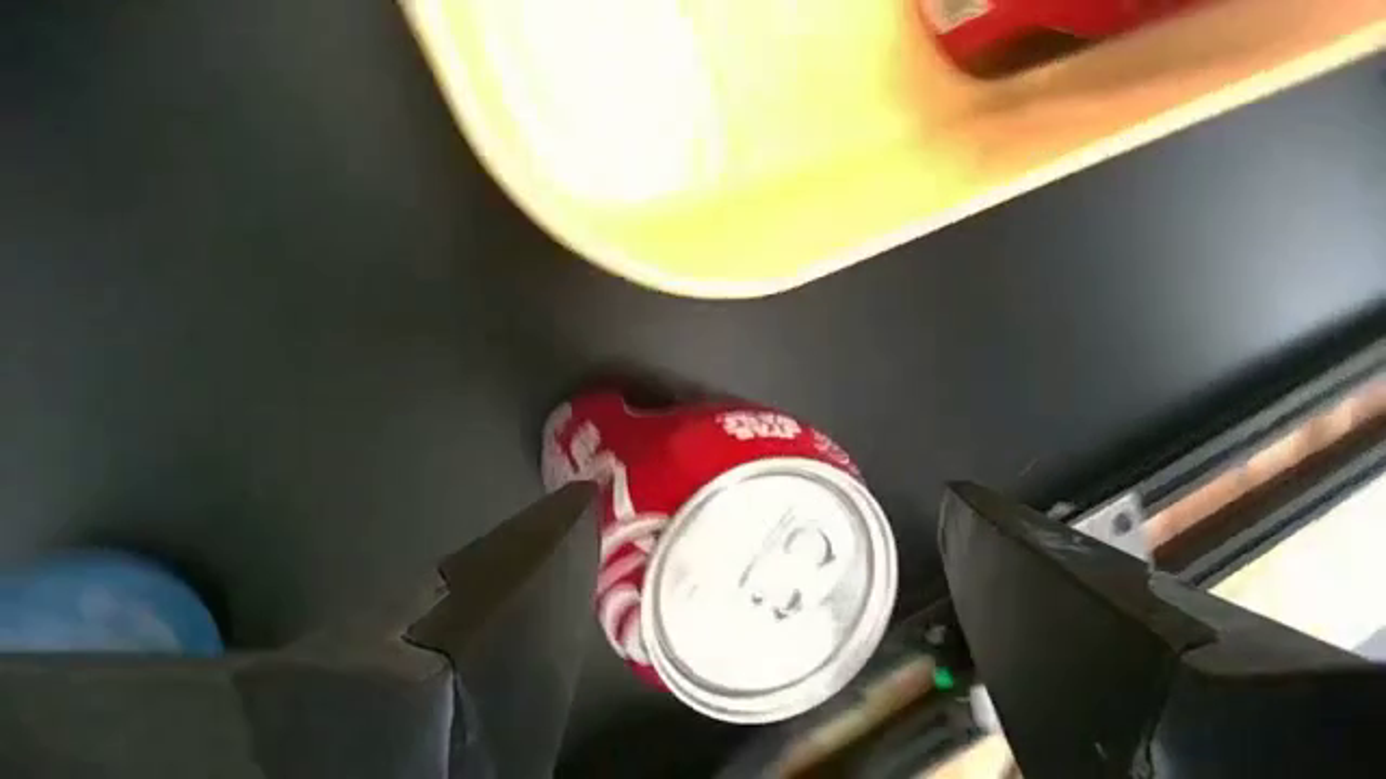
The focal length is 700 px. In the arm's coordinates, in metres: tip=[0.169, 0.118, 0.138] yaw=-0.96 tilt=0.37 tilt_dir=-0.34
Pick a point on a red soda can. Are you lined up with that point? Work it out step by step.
Red soda can: at (759, 568)
Going straight down, the gripper lands at: (682, 448)
Error right in the image ~ 0.014 m
Error up in the image ~ -0.024 m
Image right, in the arm's axes = (cos(yaw), sin(yaw)) = (cos(-0.96), sin(-0.96)) = (0.574, -0.819)
Image up, in the arm's axes = (-sin(yaw), cos(yaw)) = (0.819, 0.574)
Move = error right * image right + error up * image up = 0.014 * (0.574, -0.819) + (-0.024) * (0.819, 0.574) = (-0.012, -0.025) m
New position = tip + move = (0.169, 0.118) + (-0.012, -0.025) = (0.157, 0.093) m
Distance to move = sqrt((-0.012)**2 + (-0.025)**2) = 0.028 m
Lined up (within 0.02 m)? 0.028 >= 0.02, so no
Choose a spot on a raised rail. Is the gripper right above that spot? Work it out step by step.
Raised rail: at (1278, 466)
Going straight down, the gripper lands at: (682, 448)
Error right in the image ~ 0.345 m
Error up in the image ~ -0.053 m
Image right, in the arm's axes = (cos(yaw), sin(yaw)) = (cos(-0.96), sin(-0.96)) = (0.574, -0.819)
Image up, in the arm's axes = (-sin(yaw), cos(yaw)) = (0.819, 0.574)
Move = error right * image right + error up * image up = 0.345 * (0.574, -0.819) + (-0.053) * (0.819, 0.574) = (0.155, -0.313) m
New position = tip + move = (0.169, 0.118) + (0.155, -0.313) = (0.324, -0.195) m
Distance to move = sqrt(0.155**2 + (-0.313)**2) = 0.349 m
Lined up (within 0.02 m)? 0.349 >= 0.02, so no
